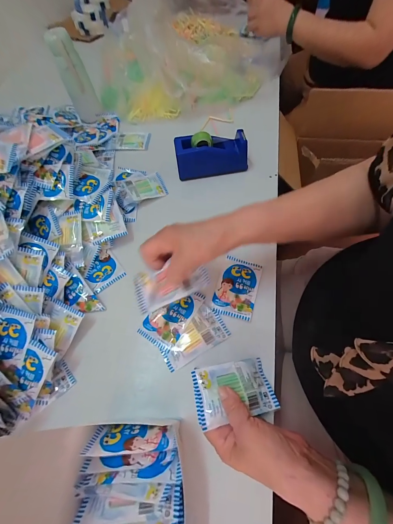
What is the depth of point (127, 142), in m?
0.61
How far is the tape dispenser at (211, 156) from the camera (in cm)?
51.4
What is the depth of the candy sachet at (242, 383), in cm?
31.0
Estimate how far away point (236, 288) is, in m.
0.40
